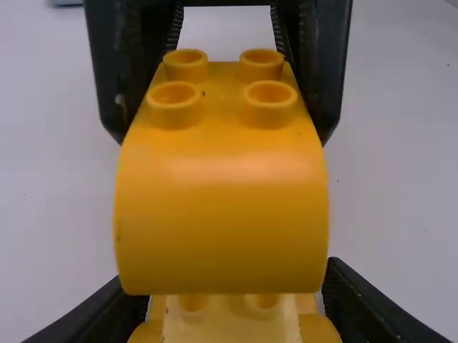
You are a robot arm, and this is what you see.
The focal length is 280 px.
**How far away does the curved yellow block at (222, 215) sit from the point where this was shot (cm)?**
approximately 4.2 centimeters

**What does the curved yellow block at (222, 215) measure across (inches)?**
approximately 1.3 inches

